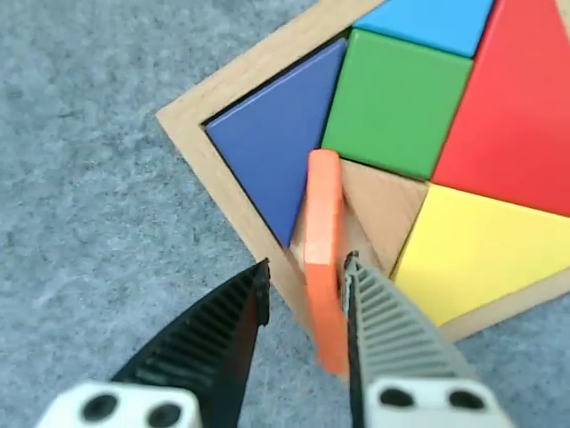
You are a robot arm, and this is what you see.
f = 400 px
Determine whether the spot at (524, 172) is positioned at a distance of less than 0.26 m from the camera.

yes

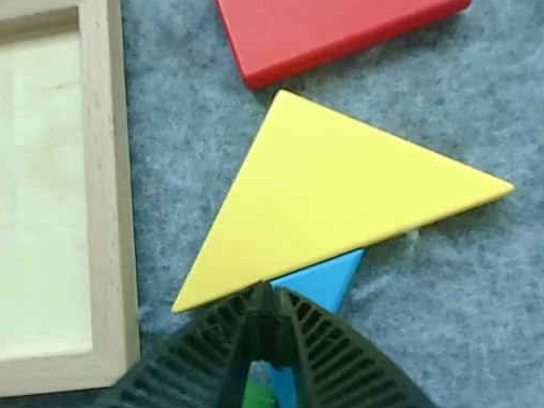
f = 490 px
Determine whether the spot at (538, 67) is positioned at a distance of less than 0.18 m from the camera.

yes

